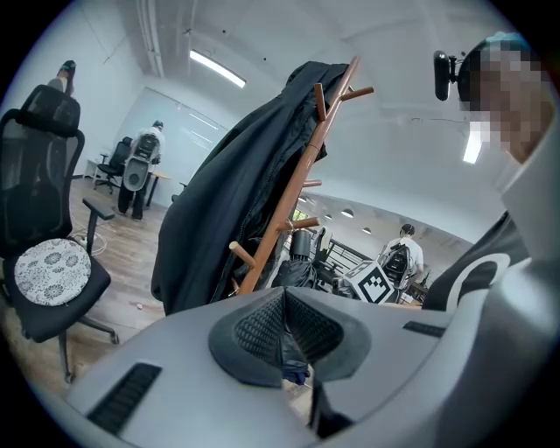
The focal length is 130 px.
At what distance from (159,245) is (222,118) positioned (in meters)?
4.355

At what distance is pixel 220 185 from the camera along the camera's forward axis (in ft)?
0.847

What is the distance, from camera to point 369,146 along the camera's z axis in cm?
270.2

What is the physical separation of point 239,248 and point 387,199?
3972 mm

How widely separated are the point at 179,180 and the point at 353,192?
16.292 ft

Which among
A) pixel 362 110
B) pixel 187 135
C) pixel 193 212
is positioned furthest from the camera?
pixel 187 135

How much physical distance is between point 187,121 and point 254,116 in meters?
4.262

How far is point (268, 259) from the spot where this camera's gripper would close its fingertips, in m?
0.223

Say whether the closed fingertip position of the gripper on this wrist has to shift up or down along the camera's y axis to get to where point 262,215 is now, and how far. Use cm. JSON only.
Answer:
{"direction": "up", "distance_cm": 7.3}

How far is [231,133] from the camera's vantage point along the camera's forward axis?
0.263 metres

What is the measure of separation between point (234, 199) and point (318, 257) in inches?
86.18

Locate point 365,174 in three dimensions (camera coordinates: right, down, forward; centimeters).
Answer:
(236.8, -138.7, 323.7)

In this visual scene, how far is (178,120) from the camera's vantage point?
2470 millimetres

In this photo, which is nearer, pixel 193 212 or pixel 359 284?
pixel 359 284

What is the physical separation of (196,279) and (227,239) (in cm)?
13.2

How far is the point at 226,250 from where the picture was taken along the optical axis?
11.43 inches

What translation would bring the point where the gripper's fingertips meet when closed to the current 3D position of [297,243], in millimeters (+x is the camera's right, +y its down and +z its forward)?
(23, -14, 145)

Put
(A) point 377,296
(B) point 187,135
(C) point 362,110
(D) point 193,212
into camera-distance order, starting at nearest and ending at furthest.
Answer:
(A) point 377,296 → (D) point 193,212 → (C) point 362,110 → (B) point 187,135

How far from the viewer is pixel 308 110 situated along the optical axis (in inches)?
10.31

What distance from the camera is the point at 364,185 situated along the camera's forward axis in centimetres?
332.5

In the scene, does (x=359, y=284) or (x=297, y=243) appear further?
(x=297, y=243)

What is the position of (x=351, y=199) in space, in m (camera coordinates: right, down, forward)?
(2.067, -0.727, 3.604)

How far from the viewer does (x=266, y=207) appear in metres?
0.313

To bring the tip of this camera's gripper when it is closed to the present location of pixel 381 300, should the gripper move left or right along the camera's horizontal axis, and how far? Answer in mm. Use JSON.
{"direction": "right", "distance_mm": 157}

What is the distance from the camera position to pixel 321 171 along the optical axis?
428.3cm

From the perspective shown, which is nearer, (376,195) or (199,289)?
(199,289)

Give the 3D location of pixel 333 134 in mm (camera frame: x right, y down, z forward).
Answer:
(1451, -2478, 3107)
